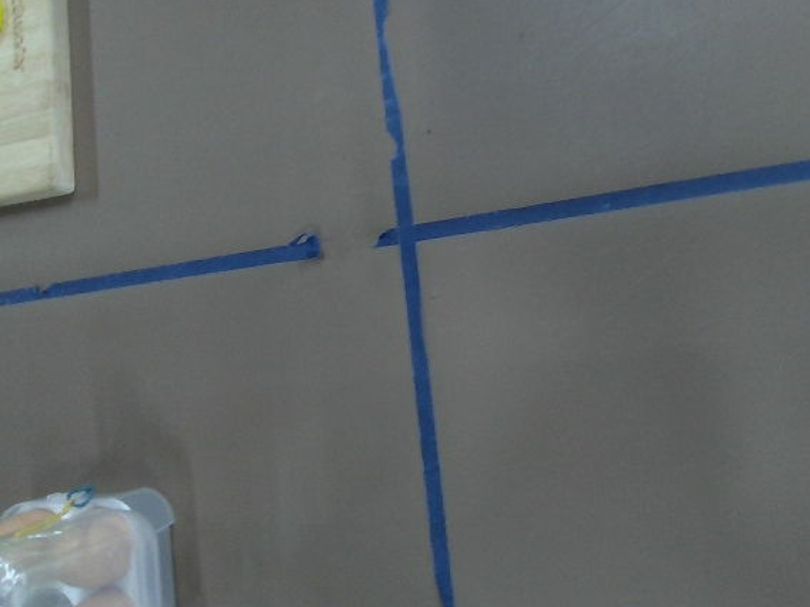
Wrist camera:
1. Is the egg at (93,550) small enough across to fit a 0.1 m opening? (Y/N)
Y.
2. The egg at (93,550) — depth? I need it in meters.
0.363 m or so.
